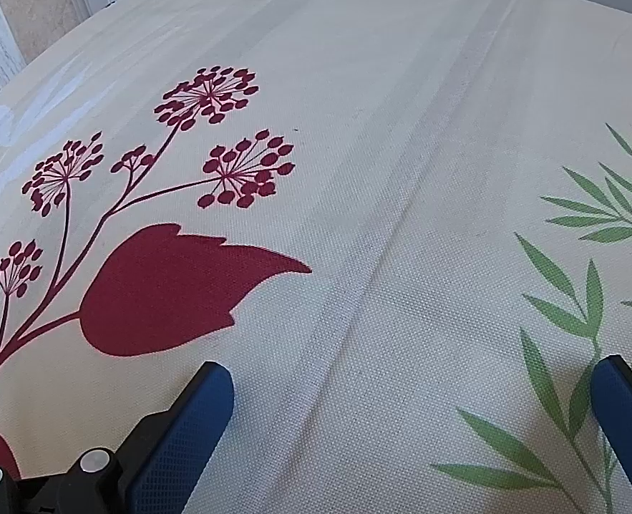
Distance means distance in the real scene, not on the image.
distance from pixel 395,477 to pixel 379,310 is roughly 4.7 centimetres
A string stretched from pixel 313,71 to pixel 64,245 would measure 14.0 centimetres.
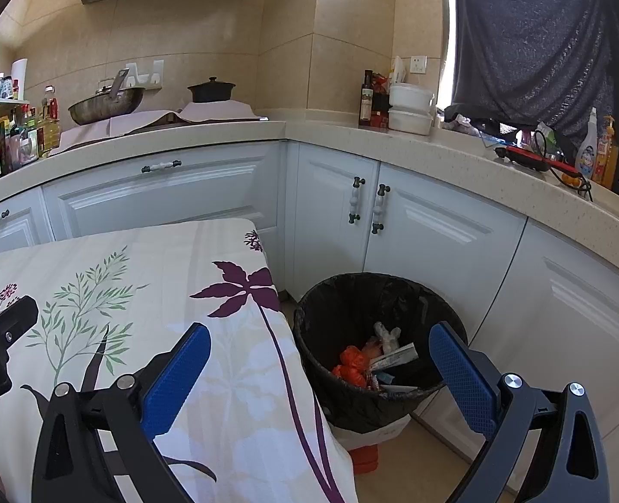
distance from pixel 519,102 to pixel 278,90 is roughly 97.7 centimetres
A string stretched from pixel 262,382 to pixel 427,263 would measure 42.9 centimetres.
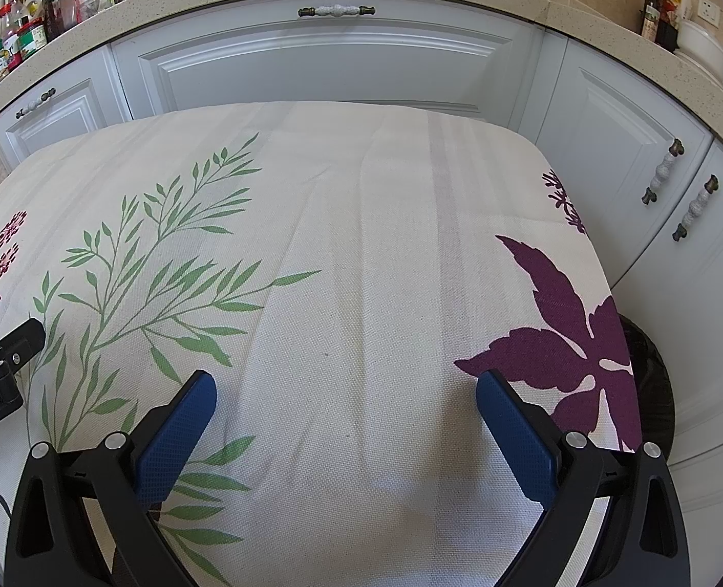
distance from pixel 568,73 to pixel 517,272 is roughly 55.2 centimetres
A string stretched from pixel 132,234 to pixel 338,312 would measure 13.7 centimetres.
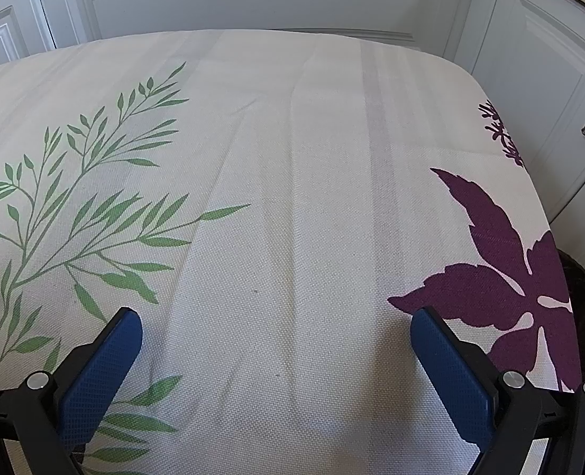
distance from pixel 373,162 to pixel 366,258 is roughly 5.6 centimetres
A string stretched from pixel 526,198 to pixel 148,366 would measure 20.3 centimetres.
